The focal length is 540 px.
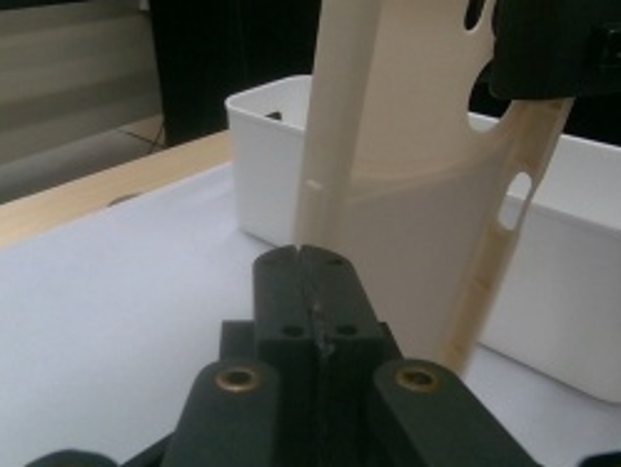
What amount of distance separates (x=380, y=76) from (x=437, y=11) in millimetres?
16

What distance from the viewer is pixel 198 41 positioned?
129.4 centimetres

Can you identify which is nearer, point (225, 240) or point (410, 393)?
point (410, 393)

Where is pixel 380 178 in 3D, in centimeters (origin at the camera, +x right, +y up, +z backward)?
(1.5, 1.2, -12.2)

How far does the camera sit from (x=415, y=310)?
169 mm

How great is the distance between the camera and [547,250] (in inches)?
10.10

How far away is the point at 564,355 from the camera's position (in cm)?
27.7

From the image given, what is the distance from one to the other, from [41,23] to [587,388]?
5.028 feet

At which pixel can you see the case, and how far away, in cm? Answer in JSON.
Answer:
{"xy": [390, 148], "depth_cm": 12.0}

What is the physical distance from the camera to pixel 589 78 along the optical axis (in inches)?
5.33

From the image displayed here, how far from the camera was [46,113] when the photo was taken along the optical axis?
58.35 inches

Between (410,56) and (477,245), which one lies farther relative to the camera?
(477,245)

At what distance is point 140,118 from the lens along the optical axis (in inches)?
69.32

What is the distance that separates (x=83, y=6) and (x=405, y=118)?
1617 millimetres

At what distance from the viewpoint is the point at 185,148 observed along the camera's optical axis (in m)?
0.568

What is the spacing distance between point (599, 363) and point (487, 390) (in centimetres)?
5.2

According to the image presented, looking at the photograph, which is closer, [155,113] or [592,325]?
[592,325]

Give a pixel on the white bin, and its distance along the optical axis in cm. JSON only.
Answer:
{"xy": [589, 323], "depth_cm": 26.2}

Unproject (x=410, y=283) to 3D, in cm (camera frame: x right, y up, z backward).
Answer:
(2.8, -1.4, -15.9)
